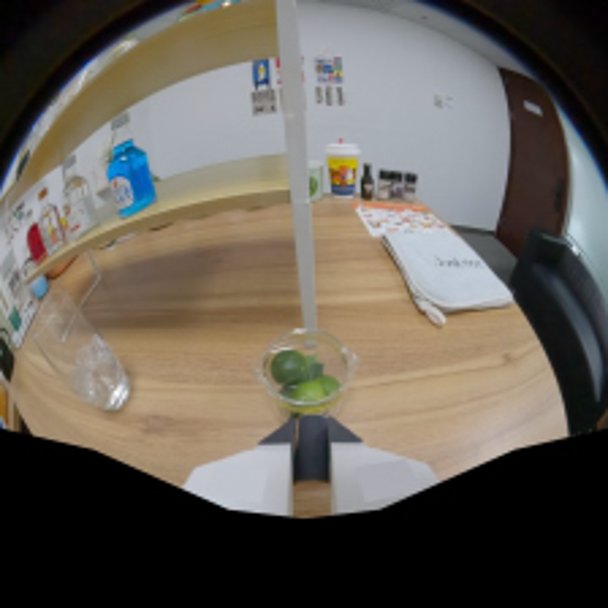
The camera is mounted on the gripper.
Input: Compute the depth of the point at <275, 316> in camera coordinates. (Unit: millimeters)
Output: 276 mm
Input: Find the depth of the point at <495, 305>. (Unit: millimeters)
Output: 255 mm
Input: What's the camera's distance to the point at <346, 223> in millimeters?
Output: 451 mm
Input: what is distance of the point at <199, 126> to the camera
(Unit: millimeters)
Output: 1337 mm
